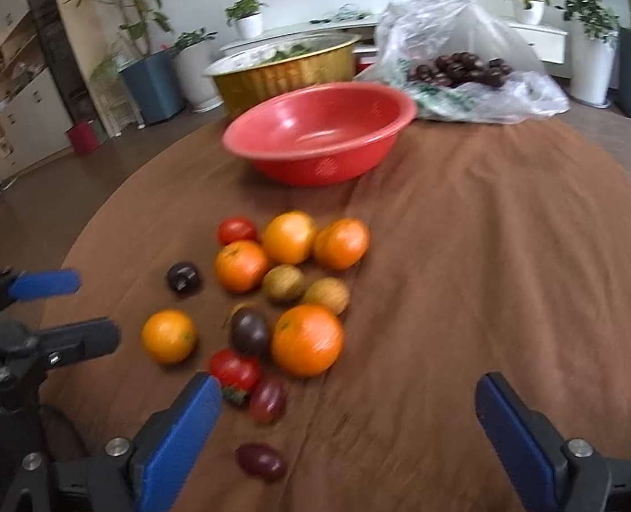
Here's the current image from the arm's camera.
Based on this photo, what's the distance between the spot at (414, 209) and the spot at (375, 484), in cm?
That's roughly 19.7 centimeters.

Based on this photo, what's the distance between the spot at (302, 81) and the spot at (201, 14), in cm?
That's roughly 213.8 centimeters.

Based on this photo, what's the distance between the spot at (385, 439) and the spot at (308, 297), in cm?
That's roughly 8.8 centimeters.

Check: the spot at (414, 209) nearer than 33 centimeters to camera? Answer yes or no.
yes

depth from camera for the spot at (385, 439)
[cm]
The depth is 14.2 centimeters.

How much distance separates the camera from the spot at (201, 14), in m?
The camera is 1.801 meters from the spot at (201, 14).

